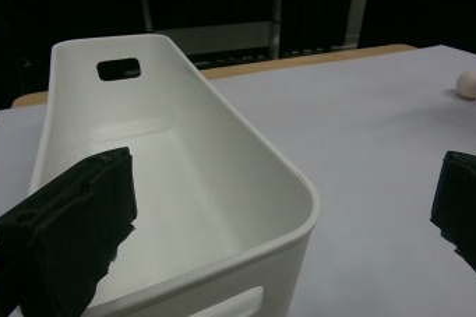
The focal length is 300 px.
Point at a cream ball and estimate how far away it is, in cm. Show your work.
Position in the image: (473, 84)
Edges: (473, 69), (473, 99)
Span in pixels = 99 - 69 = 30 px
Physical span ~ 4.2 cm
Depth = focal length * physical span / span in pixels = 300 * 4.2 / 30 = 42.0 cm
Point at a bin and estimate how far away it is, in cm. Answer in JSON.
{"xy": [170, 155], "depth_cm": 29.4}
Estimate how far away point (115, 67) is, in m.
1.65
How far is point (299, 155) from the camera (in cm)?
30.3
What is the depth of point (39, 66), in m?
1.59
